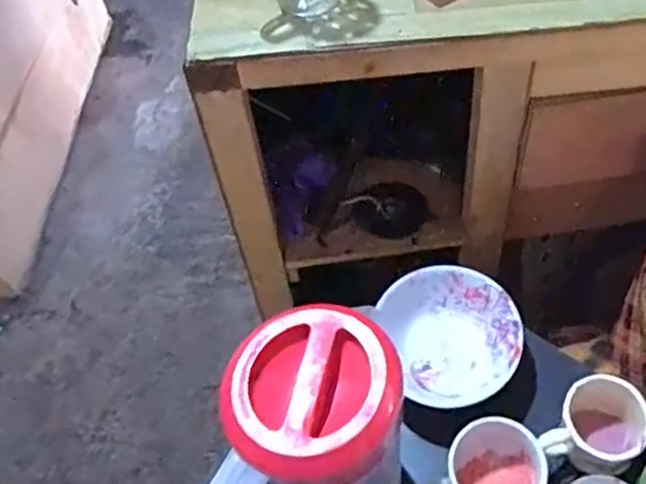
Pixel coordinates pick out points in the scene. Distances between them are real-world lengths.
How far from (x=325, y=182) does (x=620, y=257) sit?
18.75 inches

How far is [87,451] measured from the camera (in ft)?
5.03

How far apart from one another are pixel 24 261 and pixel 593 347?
1.45 metres

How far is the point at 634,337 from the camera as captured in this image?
2.328ft

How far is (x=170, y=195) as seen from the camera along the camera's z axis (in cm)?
191.7

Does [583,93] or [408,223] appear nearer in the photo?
[583,93]

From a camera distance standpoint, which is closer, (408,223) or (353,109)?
(353,109)

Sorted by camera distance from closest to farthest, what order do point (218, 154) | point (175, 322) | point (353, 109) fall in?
point (218, 154) < point (353, 109) < point (175, 322)

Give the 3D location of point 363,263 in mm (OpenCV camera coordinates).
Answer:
(58, 27, 915)

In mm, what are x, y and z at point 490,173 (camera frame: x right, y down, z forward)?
(198, -81, 755)

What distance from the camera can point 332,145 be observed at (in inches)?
32.45

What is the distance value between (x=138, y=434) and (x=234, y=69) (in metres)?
1.09

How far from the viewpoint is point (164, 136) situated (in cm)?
201.8

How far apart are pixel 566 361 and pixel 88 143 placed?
1.72 metres

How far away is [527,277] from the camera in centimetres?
101.1

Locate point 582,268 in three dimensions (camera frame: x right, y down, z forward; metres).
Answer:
(0.403, 0.042, 0.990)

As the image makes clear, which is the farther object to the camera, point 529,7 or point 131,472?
point 131,472

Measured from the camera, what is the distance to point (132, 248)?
5.944 feet

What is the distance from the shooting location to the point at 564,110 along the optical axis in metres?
0.68

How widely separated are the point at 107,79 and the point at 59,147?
0.27m

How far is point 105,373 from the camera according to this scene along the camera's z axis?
1.63 meters

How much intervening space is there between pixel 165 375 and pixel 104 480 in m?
0.23

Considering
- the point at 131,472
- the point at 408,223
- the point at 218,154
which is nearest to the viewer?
the point at 218,154
